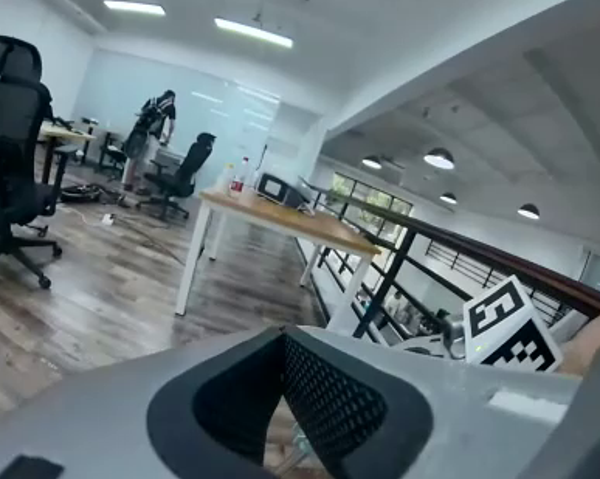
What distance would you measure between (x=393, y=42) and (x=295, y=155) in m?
3.218

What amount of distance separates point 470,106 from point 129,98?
258.62 inches

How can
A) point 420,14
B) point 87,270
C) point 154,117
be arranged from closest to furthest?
point 87,270
point 420,14
point 154,117

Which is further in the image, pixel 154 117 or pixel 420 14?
pixel 154 117

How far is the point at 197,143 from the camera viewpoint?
2.416 metres

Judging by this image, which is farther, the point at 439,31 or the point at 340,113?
the point at 340,113

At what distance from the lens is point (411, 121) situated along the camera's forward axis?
15.726 feet

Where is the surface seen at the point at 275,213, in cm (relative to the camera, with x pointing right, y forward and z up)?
(-13.2, 124.0, 14.0)

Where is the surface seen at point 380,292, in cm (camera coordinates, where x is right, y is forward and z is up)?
(54.4, 156.0, -36.2)

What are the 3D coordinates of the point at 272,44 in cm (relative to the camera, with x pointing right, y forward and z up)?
(-49.1, 359.3, 376.8)

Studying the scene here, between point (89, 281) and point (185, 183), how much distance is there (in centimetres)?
177.9

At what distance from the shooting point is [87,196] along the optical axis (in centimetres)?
194.6

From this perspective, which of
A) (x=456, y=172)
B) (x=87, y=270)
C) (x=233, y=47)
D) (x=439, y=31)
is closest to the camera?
(x=87, y=270)

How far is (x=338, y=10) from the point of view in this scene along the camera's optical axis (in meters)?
2.565

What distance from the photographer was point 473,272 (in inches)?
252.38

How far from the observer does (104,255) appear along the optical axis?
4.692ft

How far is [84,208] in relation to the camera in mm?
1848

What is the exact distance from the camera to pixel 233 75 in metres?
3.759

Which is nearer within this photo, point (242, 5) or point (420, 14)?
point (420, 14)

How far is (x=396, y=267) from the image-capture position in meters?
1.503

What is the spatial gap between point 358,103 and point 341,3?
5.198 ft

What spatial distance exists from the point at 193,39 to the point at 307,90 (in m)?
2.603

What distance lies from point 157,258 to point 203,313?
2.385 ft
